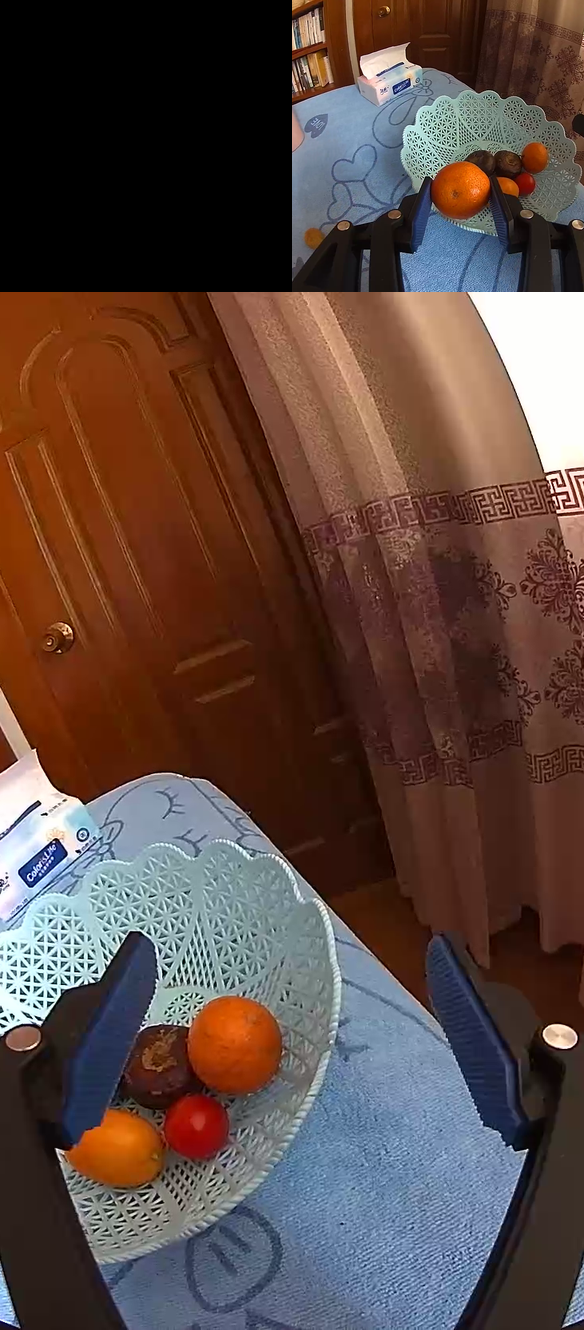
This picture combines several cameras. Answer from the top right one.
narrower than 60 millimeters, the large orange at x=461, y=190?
A: Yes B: No
Answer:
A
